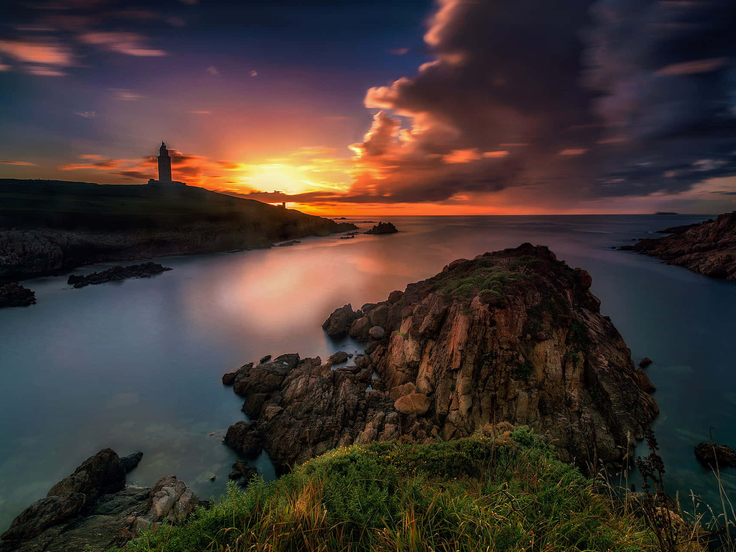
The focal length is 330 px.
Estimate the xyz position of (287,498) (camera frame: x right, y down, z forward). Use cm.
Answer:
(-100, 277, 409)

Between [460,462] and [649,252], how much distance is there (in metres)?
64.9

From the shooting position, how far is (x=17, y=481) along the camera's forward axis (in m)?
11.1

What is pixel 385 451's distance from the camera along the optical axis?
6525 mm

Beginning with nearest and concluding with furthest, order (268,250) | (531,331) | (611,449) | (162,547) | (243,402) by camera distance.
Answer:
(162,547)
(611,449)
(531,331)
(243,402)
(268,250)

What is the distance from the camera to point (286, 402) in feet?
44.5

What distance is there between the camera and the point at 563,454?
9.59 metres

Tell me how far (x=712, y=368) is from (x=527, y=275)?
1103cm

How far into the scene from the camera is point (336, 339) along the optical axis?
2204cm

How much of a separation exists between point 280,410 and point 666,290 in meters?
35.6

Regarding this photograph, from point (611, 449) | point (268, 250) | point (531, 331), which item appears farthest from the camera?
point (268, 250)

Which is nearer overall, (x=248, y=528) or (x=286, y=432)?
(x=248, y=528)

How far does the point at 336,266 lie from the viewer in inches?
2066

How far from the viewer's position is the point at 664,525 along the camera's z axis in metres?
2.87

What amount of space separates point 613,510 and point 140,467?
45.0 feet

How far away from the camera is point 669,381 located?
14881 mm

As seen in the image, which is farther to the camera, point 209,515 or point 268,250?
point 268,250

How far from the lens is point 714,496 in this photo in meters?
9.51

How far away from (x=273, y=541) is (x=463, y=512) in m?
2.12

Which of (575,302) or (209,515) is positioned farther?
(575,302)

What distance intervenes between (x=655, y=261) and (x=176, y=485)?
5959cm

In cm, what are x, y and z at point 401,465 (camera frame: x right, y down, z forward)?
(60, 342, 594)

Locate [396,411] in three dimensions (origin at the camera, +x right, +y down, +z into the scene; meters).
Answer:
(1.01, 4.90, 11.89)
